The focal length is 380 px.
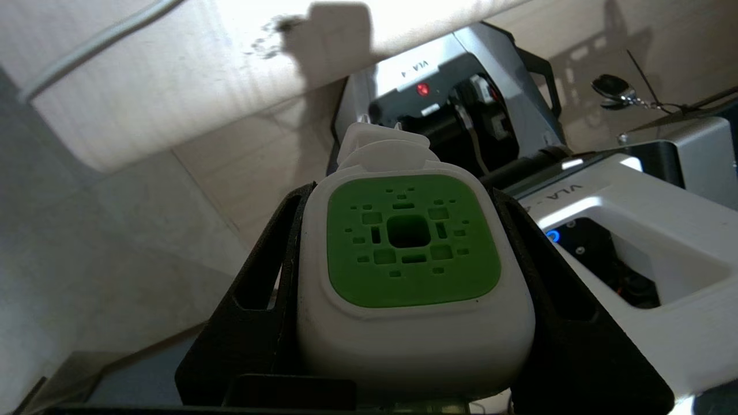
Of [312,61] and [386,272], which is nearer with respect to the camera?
[386,272]

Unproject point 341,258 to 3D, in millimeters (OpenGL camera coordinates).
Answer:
(-6, -10, -81)

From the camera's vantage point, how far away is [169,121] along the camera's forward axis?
371 millimetres

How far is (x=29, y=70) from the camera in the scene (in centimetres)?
33.4

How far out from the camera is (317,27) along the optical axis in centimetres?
34.9

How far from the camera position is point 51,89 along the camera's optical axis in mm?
342

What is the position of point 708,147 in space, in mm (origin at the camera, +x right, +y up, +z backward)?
(317, 61, -347)

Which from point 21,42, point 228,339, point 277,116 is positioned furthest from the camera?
point 277,116

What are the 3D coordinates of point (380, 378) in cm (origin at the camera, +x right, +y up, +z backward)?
(0.2, -3.1, -7.0)

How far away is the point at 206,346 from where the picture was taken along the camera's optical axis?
6.9 cm

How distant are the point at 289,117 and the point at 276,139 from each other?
0.267 ft

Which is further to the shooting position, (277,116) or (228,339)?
(277,116)

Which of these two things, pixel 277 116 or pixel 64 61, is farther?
pixel 277 116

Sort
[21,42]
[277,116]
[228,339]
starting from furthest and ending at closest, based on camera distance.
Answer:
[277,116]
[21,42]
[228,339]

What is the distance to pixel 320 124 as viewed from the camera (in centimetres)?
113.8

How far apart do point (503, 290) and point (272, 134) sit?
3.777 ft

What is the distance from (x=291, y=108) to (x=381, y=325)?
111.6 centimetres

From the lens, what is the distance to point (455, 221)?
0.09 m

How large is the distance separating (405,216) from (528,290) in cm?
3.1

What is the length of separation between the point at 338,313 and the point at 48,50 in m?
0.42

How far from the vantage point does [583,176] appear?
1.207ft

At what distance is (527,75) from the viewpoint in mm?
925
